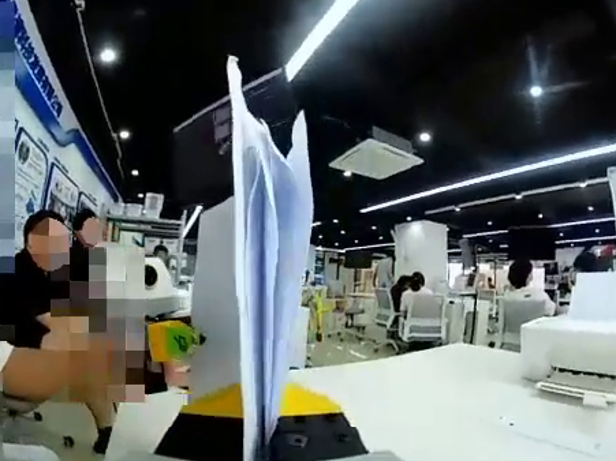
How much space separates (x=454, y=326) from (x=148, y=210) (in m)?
4.92

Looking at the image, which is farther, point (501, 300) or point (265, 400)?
point (501, 300)

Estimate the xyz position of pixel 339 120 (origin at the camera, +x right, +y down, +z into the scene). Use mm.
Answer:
(403, -1299, 3231)

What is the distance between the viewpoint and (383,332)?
4100mm

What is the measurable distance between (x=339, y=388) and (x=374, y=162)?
3.41 m

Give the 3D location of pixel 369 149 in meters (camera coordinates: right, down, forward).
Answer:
(0.752, -0.969, 3.299)

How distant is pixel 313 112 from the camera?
3096mm

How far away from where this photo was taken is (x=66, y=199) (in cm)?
225.2

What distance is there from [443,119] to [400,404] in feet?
10.98

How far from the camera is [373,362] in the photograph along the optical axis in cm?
76.7

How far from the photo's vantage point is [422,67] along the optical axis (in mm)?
2260

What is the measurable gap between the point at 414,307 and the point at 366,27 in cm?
280.4

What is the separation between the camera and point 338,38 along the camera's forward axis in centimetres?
204.3

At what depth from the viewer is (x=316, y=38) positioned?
1668mm

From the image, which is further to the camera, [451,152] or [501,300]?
[451,152]

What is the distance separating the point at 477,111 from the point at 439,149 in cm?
96.7

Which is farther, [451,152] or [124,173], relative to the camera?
[124,173]

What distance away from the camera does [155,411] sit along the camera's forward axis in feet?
1.15

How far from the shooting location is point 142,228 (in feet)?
14.88

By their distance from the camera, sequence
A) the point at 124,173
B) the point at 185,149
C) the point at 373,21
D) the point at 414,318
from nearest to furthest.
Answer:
the point at 185,149 < the point at 373,21 < the point at 414,318 < the point at 124,173

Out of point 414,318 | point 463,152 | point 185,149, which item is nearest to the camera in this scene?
point 185,149

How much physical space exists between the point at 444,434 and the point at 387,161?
3529 mm

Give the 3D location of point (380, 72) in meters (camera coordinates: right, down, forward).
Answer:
(0.749, -1.517, 2.424)
